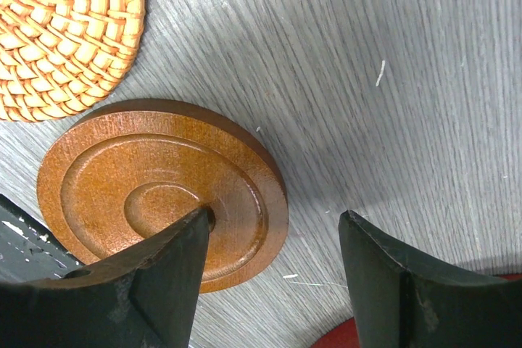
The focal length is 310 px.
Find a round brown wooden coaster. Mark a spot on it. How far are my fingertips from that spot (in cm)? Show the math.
Where the fingertips would meet: pixel (273, 216), depth ≈ 14.9 cm
Round brown wooden coaster: pixel (154, 159), depth ≈ 12.5 cm
Ahead = object depth - fingertip depth = 12.5 - 14.9 = -2.4 cm
Right of the fingertips ≈ -4.7 cm
Down from the fingertips ≈ -2.6 cm
Straight-line distance = sqrt(ahead^2 + right^2 + down^2) = sqrt((-2.4)^2 + (-4.7)^2 + (-2.6)^2) = 5.9 cm
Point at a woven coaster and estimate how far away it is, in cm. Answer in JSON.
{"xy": [58, 45], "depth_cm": 10.4}
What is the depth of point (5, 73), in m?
0.108
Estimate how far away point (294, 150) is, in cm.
13.6
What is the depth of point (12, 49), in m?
0.105
